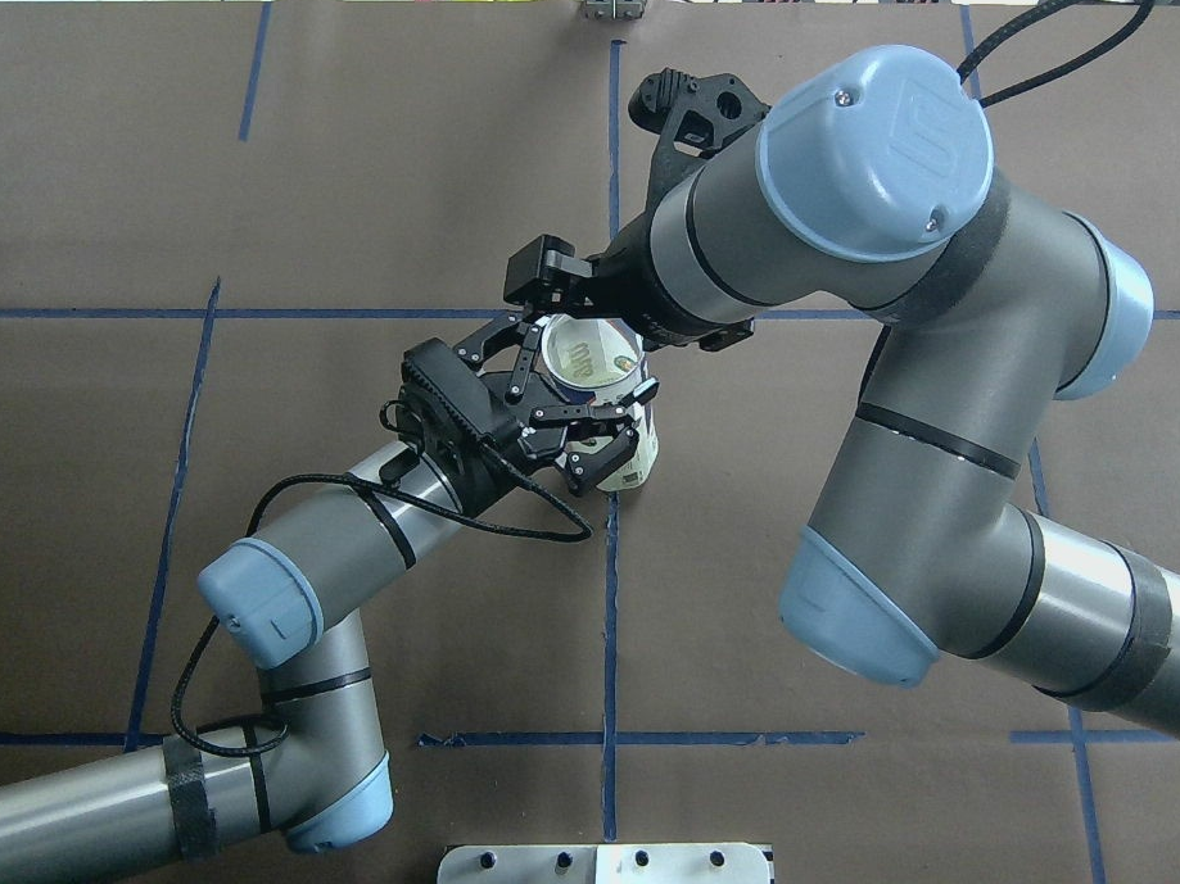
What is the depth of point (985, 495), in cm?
37.8
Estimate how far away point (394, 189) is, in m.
0.944
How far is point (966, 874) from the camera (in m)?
0.723
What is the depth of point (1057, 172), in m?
0.962
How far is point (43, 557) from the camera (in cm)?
80.0
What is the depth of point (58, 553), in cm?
80.4
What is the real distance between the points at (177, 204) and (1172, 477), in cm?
102.4
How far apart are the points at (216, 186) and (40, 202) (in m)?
0.182
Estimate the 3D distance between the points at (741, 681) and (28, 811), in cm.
51.0
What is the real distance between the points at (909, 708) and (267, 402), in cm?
65.0
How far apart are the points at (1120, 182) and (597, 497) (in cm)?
65.4
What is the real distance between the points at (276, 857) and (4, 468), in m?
0.439
